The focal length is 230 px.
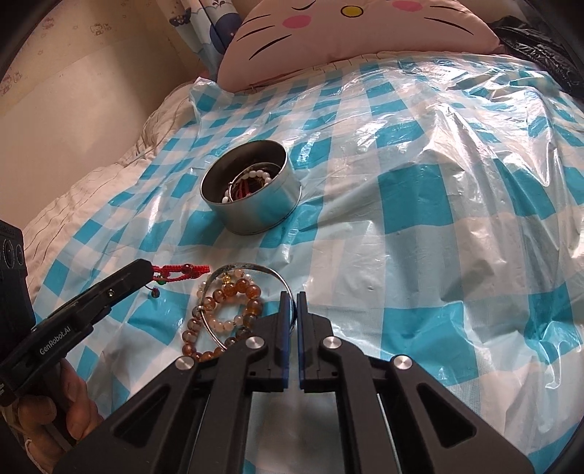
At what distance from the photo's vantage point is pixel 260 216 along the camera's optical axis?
0.677 ft

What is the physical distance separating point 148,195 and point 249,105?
1.471ft

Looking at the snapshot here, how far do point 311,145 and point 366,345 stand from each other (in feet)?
0.812

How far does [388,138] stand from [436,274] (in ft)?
0.535

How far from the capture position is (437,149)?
0.154 metres

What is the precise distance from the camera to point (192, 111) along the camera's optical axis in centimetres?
56.6

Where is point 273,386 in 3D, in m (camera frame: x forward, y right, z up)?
(0.064, -0.007, -0.047)

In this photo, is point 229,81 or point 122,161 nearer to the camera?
point 122,161

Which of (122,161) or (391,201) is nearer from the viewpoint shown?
(391,201)

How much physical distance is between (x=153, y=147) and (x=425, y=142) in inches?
30.46

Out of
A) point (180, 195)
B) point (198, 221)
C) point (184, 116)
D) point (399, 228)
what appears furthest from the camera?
point (184, 116)

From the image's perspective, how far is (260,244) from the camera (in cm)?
20.7

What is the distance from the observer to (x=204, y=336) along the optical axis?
0.158 metres

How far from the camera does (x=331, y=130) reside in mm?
280

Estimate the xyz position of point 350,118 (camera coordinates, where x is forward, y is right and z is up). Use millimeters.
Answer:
(285, 85, 185)

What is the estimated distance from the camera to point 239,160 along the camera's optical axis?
24.8 cm

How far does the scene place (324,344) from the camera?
3.00 inches

